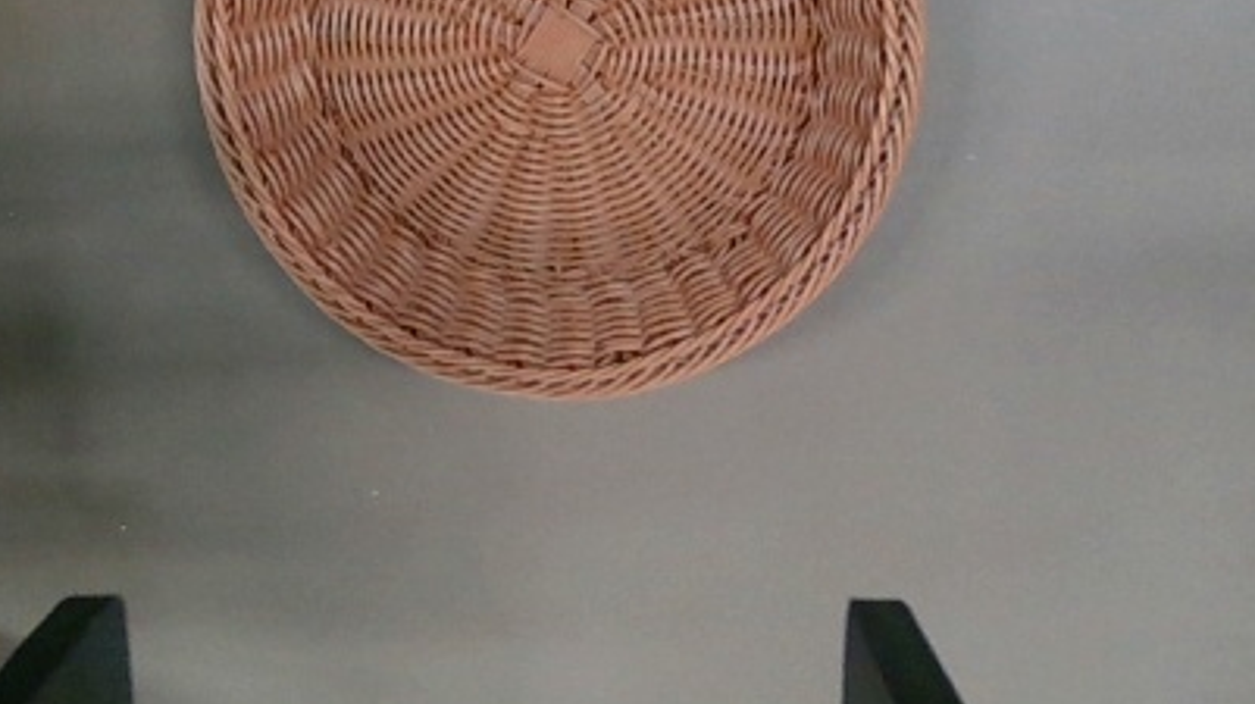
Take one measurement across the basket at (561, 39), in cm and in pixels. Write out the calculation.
Physical size ~ 29.2 cm
Opposite edges: (198, 31), (921, 31)
Size in the image = 921 - 198 = 723 px
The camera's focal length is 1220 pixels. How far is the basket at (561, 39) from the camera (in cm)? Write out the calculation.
Depth = focal length * physical size / size in the image = 1220 * 29.2 / 723 = 49.3 cm
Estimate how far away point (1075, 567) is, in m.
0.589
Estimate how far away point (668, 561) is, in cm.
60.5
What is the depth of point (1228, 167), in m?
0.531
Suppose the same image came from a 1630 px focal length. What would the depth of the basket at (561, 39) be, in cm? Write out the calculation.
Depth = focal length * physical size / size in the image = 1630 * 29.2 / 723 = 65.8 cm
